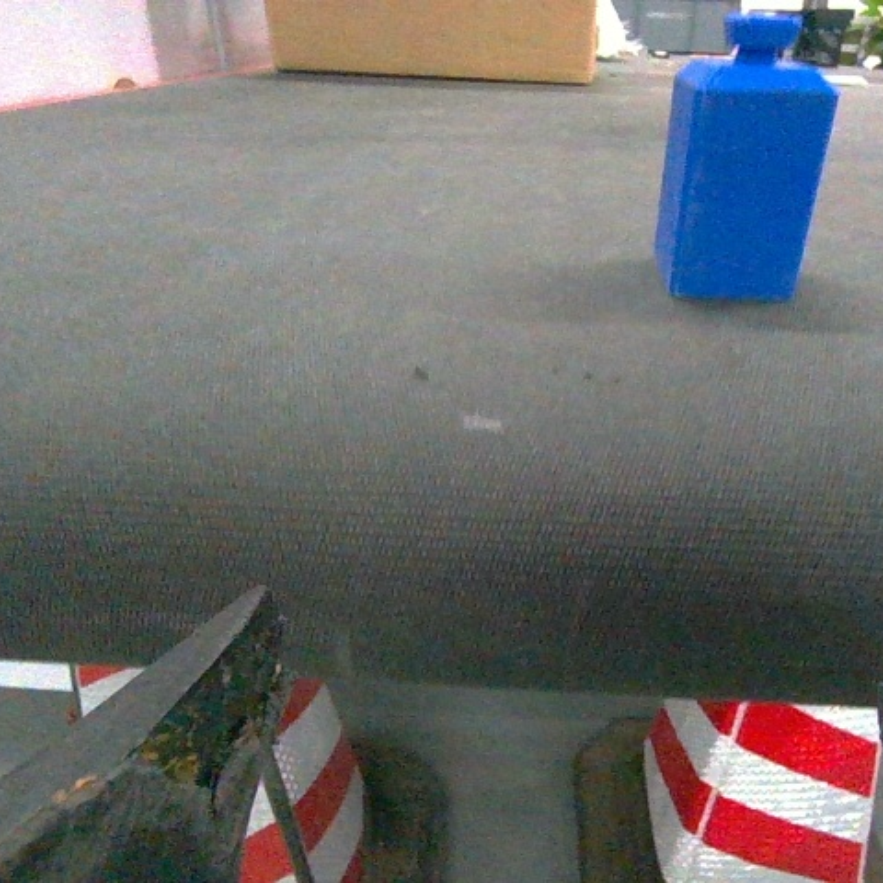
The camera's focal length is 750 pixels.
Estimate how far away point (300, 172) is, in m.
0.454
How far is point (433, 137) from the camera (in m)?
0.583
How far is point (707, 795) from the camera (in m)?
0.706
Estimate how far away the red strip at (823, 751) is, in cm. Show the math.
Real span: about 12.7 cm
Endpoints: (745, 717), (875, 774)
Span in the image = sqrt((875 - 745)^2 + (774 - 717)^2) = 142 px
Distance = focal length * real span / span in the image = 750 * 12.7 / 142 = 67.1 cm
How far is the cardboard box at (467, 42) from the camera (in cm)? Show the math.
Real span: about 44.9 cm
Endpoints: (273, 42), (595, 42)
Span in the image = 595 - 273 = 322 px
Distance = focal length * real span / span in the image = 750 * 44.9 / 322 = 104.6 cm
